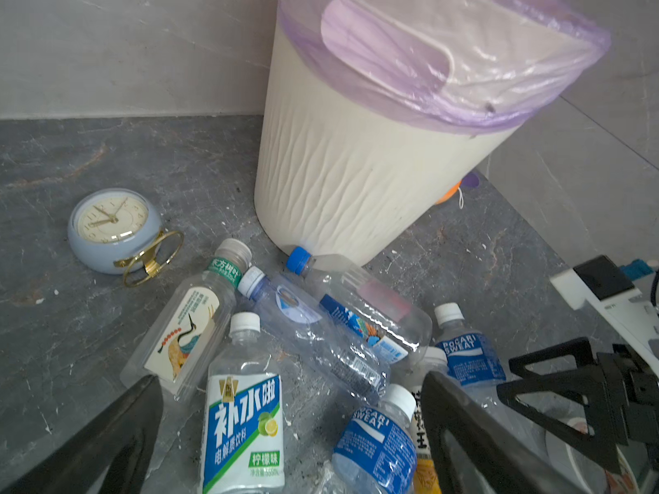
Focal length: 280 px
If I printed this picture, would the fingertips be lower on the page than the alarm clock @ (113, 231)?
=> Yes.
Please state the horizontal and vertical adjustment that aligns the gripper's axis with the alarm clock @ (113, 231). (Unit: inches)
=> The sideways and vertical offset from the gripper's axis to the alarm clock @ (113, 231) is 7.1 inches left and 1.5 inches down.
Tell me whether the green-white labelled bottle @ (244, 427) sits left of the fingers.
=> yes
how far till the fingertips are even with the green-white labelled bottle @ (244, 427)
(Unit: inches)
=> The green-white labelled bottle @ (244, 427): 2.7 inches.
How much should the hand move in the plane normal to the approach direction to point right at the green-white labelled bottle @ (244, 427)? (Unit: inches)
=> It's 1.4 inches left and 5.3 inches down in the gripper's frame.
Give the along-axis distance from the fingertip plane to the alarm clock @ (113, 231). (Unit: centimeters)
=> Roughly 19.5 centimeters.
